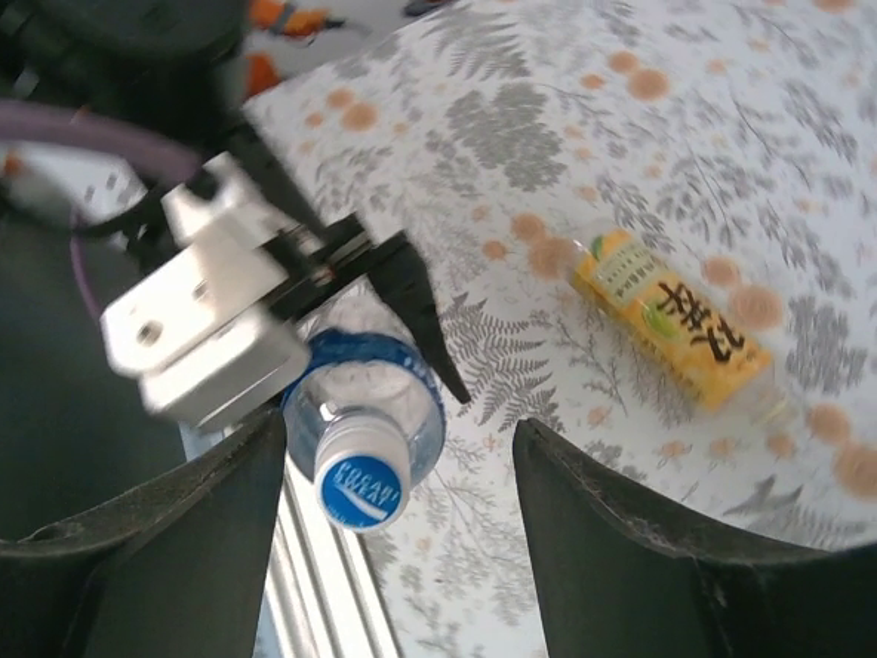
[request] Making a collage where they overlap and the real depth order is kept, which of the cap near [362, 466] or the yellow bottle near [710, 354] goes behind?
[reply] the yellow bottle
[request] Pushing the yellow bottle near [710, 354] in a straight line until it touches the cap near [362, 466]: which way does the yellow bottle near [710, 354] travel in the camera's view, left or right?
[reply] left
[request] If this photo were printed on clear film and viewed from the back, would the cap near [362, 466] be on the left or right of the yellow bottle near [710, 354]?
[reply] right
